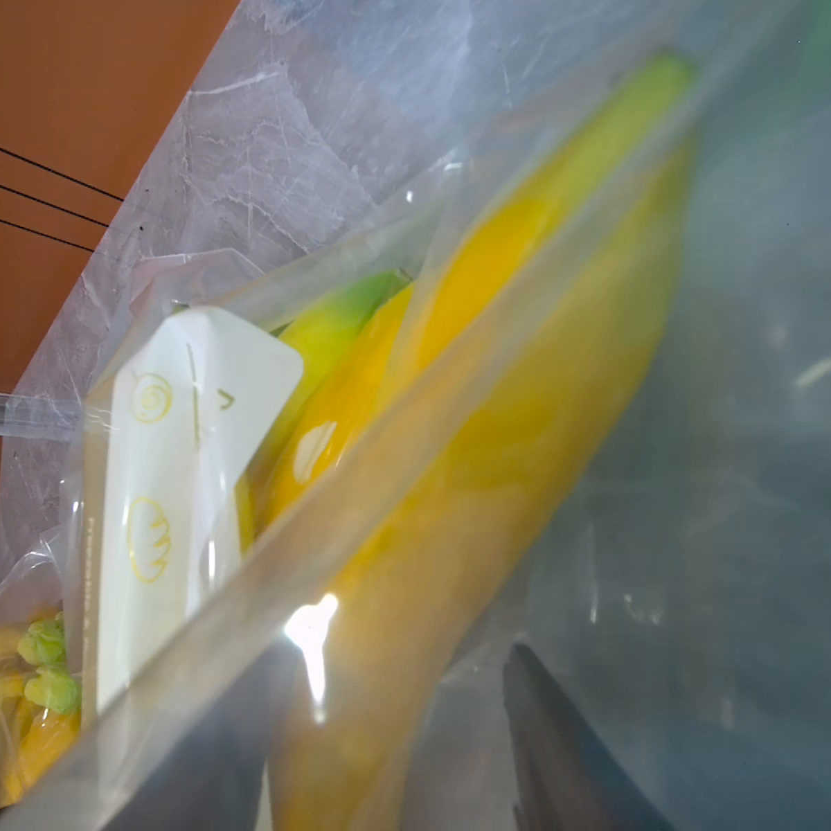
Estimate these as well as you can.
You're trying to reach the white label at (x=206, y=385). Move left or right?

left

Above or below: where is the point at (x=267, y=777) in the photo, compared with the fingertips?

below

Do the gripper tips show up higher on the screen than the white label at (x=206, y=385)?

no

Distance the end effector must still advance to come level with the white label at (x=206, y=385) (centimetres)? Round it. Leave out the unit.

4

